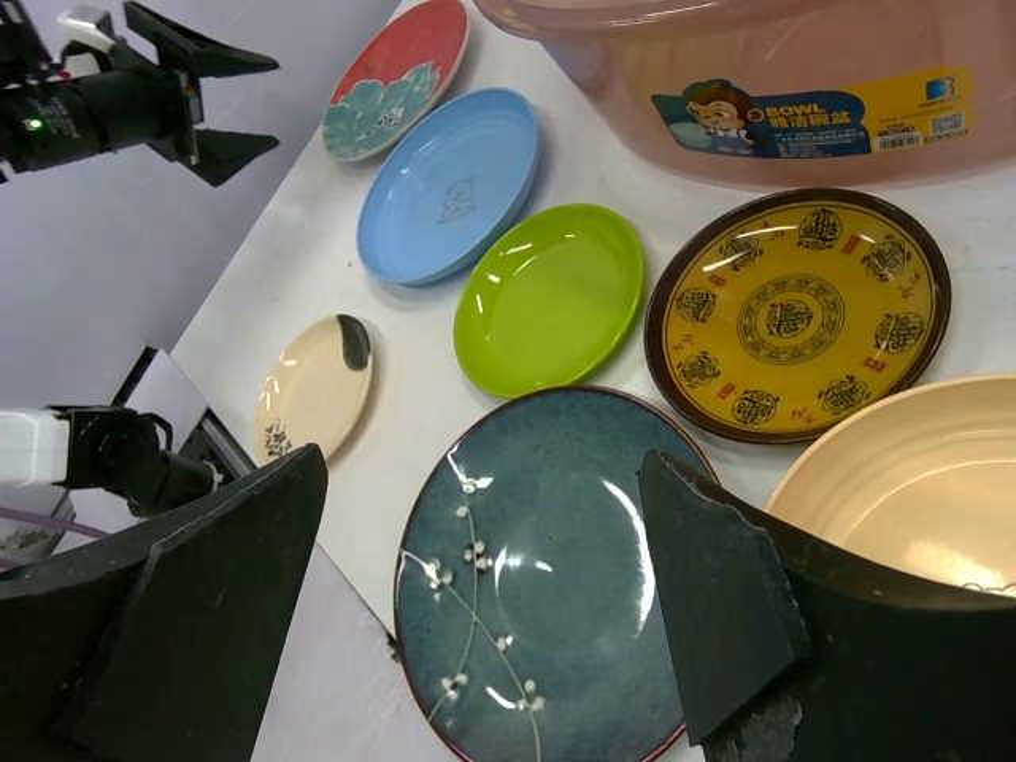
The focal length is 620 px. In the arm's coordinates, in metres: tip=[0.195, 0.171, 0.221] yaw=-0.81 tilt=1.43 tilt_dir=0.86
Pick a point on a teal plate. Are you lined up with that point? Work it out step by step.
Teal plate: pixel (540, 572)
Spot straight below the gripper: (733, 598)
Gap right in the picture ≈ -0.107 m
Gap up in the picture ≈ 0.026 m
Picture right, in the arm's axes = (cos(yaw), sin(yaw)) = (cos(-0.81), sin(-0.81)) = (0.689, -0.724)
Picture up, in the arm's axes = (-sin(yaw), cos(yaw)) = (0.724, 0.689)
Move = gap right × picture right + gap up × picture up = -0.107 × (0.689, -0.724) + 0.026 × (0.724, 0.689) = (-0.055, 0.095) m
Goal = tip + move = (0.195, 0.171) + (-0.055, 0.095) = (0.140, 0.266) m
Length of the move = √((-0.055)² + 0.095²) = 0.110 m
Lined up (within 0.02 m)? 0.110 ≥ 0.02, so no
